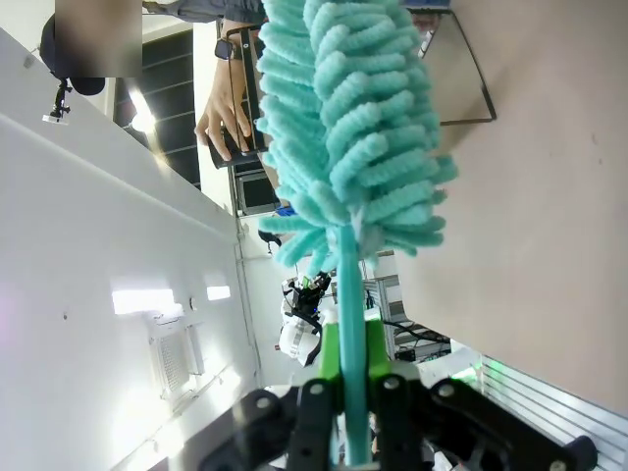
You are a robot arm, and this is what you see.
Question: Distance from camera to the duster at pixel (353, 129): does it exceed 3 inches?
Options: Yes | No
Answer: Yes

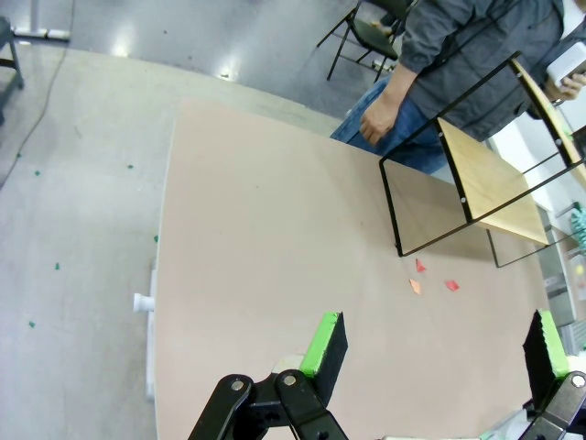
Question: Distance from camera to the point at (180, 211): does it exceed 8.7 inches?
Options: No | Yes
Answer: Yes

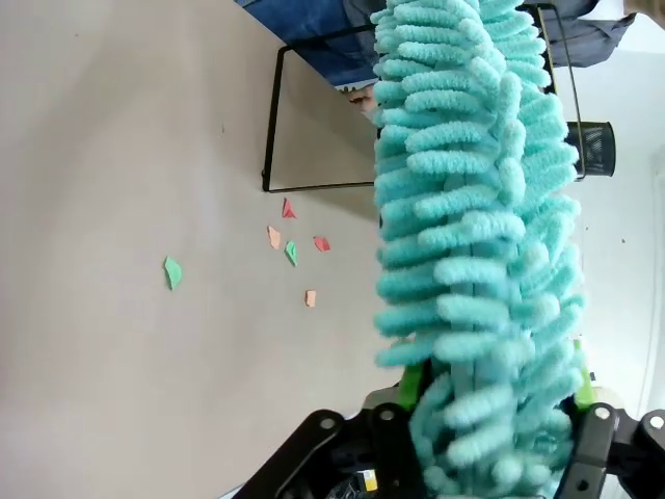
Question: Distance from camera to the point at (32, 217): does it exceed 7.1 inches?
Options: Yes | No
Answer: Yes

